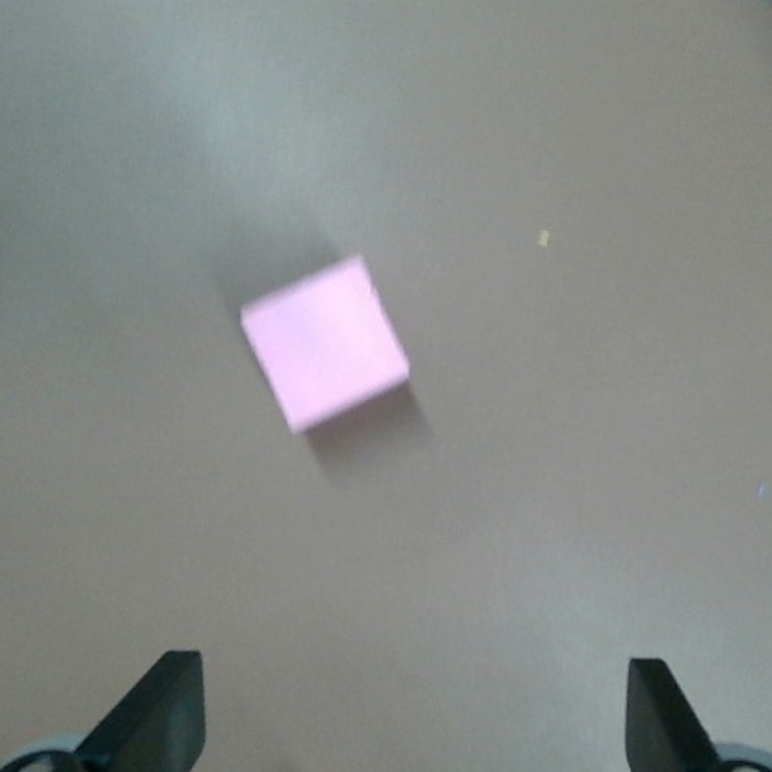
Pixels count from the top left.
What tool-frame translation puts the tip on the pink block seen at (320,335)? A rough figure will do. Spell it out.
Six centimetres left / nine centimetres up / eighteen centimetres forward
